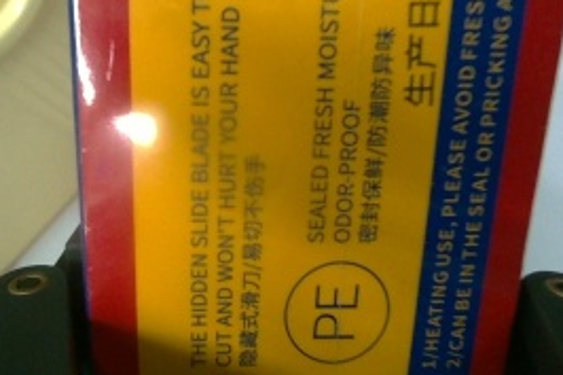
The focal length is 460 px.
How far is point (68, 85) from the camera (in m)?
0.248
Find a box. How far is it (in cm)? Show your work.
Position in the image: (316, 64)
Opposite edges: (81, 182), (534, 182)
Apparent size = 534 − 81 = 453 px
Actual size ≈ 6.3 cm
Depth = focal length × actual size ÷ apparent size = 460 × 6.3 ÷ 453 = 6.4 cm
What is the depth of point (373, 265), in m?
0.066
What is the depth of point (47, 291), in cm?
7.2
